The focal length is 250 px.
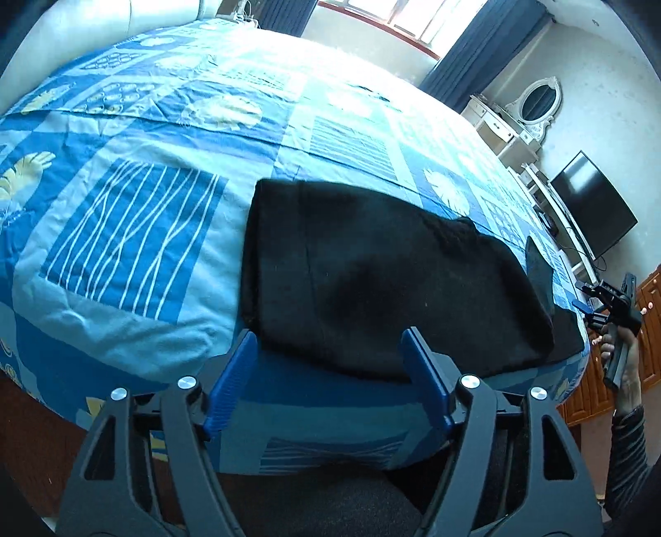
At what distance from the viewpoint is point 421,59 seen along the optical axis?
2.16 metres

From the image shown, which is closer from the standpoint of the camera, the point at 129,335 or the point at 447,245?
the point at 129,335

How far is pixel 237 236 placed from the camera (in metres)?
0.20

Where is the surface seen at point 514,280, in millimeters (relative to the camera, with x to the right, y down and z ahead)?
(295, 22, 329)

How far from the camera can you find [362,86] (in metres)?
0.67

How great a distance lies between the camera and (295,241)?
210mm

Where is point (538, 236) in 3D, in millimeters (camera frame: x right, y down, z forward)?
(746, -108, 674)

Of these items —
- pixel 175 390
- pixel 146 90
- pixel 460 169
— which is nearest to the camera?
pixel 175 390

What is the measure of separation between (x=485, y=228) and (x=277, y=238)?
0.42 m

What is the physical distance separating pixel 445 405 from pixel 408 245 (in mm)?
210

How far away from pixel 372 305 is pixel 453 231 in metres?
0.18

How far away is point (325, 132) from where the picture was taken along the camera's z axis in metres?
0.37

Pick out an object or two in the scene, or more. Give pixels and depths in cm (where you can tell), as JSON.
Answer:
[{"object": "blue patterned bedsheet", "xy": [136, 231], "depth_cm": 16.6}, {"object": "oval mirror", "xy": [537, 99]}, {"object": "dark screen", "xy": [595, 203]}]

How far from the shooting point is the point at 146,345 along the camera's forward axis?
0.431 feet

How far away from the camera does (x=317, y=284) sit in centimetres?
19.6

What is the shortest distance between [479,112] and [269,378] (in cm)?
328.0

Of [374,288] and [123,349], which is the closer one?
[123,349]

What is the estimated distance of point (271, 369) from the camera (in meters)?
0.16
